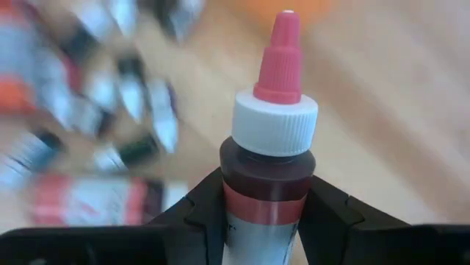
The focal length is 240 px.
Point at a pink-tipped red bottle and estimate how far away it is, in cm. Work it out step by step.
Pixel: (266, 157)
Endpoints: (232, 136), (311, 140)
Size in the image = sqrt((311 - 232)^2 + (140 - 136)^2) = 79 px
Real size ≈ 2.5 cm
Distance = focal length * real size / size in the image = 240 * 2.5 / 79 = 7.6 cm
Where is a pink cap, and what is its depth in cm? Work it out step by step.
Pixel: (277, 89)
Endpoints: (264, 52), (300, 61)
Size in the image = sqrt((300 - 264)^2 + (61 - 52)^2) = 37 px
Real size ≈ 1.1 cm
Distance = focal length * real size / size in the image = 240 * 1.1 / 37 = 7.1 cm
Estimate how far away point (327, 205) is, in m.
0.07
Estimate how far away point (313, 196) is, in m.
0.08
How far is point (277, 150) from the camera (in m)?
0.07
